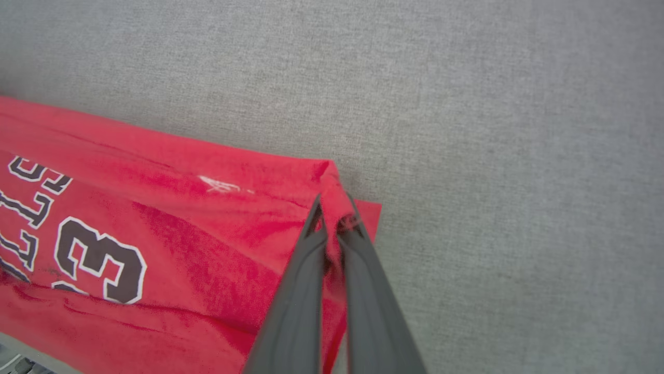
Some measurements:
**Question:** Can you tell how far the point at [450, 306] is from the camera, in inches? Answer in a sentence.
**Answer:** The point at [450, 306] lies at roughly 5.6 inches from the camera.

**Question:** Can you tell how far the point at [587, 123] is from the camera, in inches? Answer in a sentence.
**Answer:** The point at [587, 123] lies at roughly 5.7 inches from the camera.

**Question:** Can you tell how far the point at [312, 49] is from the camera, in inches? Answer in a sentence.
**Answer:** The point at [312, 49] lies at roughly 6.8 inches from the camera.

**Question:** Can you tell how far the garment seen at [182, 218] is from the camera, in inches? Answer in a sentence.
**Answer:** The garment seen at [182, 218] lies at roughly 6.5 inches from the camera.

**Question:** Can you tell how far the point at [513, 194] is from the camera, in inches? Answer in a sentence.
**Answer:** The point at [513, 194] lies at roughly 5.6 inches from the camera.

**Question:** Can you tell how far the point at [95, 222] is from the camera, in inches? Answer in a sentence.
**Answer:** The point at [95, 222] lies at roughly 6.9 inches from the camera.

